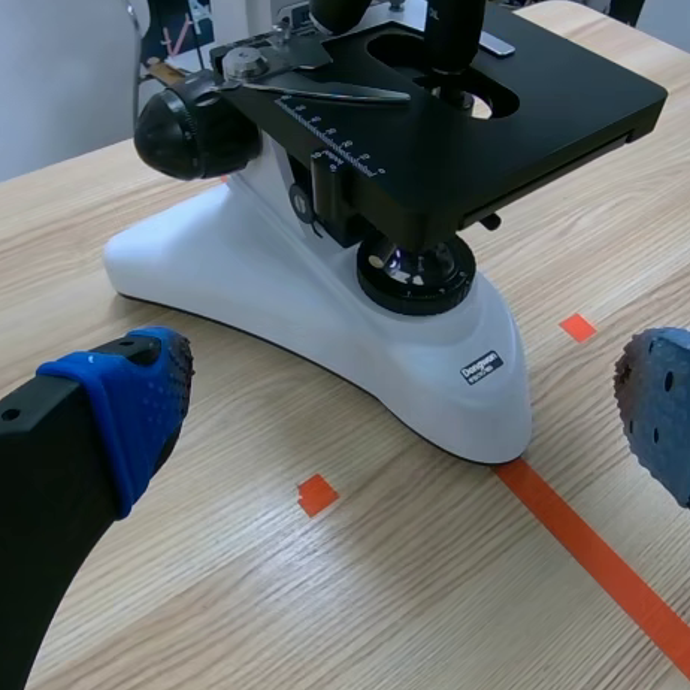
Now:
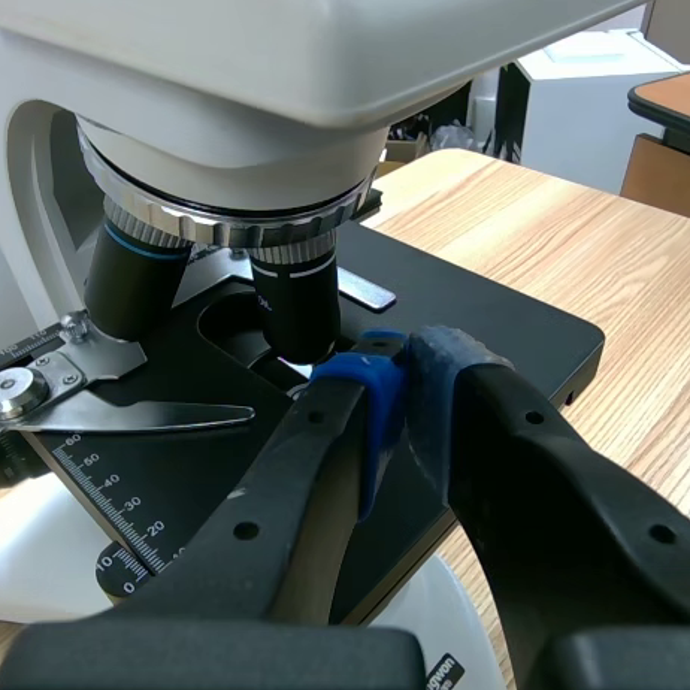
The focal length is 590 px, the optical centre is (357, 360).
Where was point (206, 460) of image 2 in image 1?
[377, 119]
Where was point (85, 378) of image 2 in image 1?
[291, 65]
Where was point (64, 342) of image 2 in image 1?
[271, 44]
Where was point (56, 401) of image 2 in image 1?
[272, 74]
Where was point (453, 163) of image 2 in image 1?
[562, 14]
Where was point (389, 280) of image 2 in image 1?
[511, 40]
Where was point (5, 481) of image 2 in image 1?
[189, 170]
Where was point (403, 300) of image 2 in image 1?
[518, 55]
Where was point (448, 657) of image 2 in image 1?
[493, 353]
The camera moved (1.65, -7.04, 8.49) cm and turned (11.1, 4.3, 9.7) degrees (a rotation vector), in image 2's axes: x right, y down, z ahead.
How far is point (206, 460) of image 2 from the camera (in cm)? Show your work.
In image 1: (377, 119)
Lens distortion: small
With the camera's turn undone = (377, 119) rotated by (-11.1, -4.3, -9.7) degrees = (304, 247)
Disparity in y = 247 - 460 = -213 px
Pixels from centre = 247 - 360 = -113 px
Depth = (focal length * move down - pixels from centre * move ahead) / disparity = (590 * (-7.04) - (-113) * 8.49) / (-213) = (-4153.6 - (-959.37)) / (-213) = -3194.23 / (-213) = 15.0 cm
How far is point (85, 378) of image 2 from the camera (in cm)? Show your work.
In image 1: (291, 65)
Lens distortion: small
With the camera's turn undone = (291, 65) rotated by (-11.1, -4.3, -9.7) degrees = (215, 211)
Disparity in y = 211 - 378 = -167 px
Pixels from centre = 211 - 360 = -149 px
Depth = (focal length * move down - pixels from centre * move ahead) / disparity = (590 * (-7.04) - (-149) * 8.49) / (-167) = (-4153.6 - (-1265.01)) / (-167) = -2888.59 / (-167) = 17.3 cm
